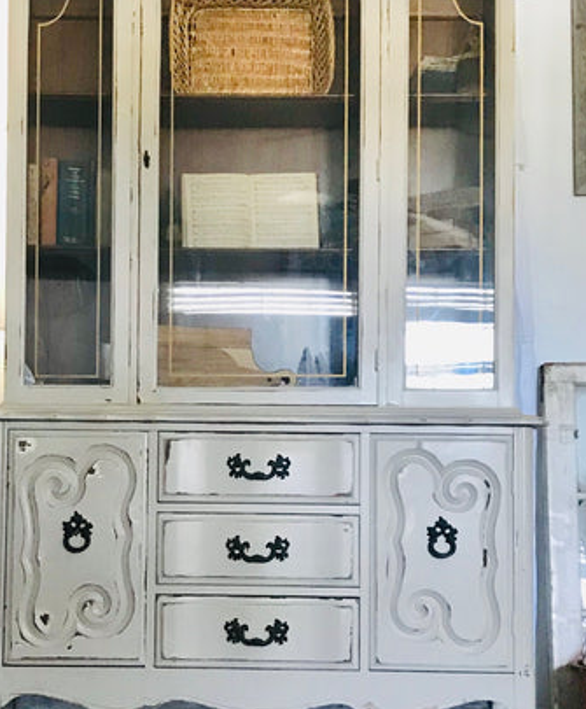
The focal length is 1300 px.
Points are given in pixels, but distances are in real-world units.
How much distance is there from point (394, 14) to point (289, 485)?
3.33 ft

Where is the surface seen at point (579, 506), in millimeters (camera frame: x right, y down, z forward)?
(664, 352, 3020)

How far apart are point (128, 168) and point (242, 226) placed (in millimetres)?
269

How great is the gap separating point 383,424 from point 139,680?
2.33 feet

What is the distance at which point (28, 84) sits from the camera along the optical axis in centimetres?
276

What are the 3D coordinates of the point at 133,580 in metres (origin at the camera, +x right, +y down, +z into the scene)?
(-0.32, 0.46, 2.63)

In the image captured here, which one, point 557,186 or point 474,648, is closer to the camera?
point 474,648

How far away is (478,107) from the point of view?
2748mm

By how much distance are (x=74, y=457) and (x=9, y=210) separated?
1.79 ft

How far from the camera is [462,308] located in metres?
2.72

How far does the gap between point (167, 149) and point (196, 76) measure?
0.57 feet

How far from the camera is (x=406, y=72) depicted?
274cm

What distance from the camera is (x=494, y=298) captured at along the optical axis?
272cm

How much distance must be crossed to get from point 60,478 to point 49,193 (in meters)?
0.61

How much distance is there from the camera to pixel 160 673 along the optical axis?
2.61 m

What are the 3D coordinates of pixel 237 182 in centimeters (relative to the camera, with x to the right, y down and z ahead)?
(-12, -37, 278)

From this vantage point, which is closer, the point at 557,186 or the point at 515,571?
the point at 515,571

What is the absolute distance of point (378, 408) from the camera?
2.69 m

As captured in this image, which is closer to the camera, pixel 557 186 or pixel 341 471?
pixel 341 471

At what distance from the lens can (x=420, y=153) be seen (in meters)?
2.74

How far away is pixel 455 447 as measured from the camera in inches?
104
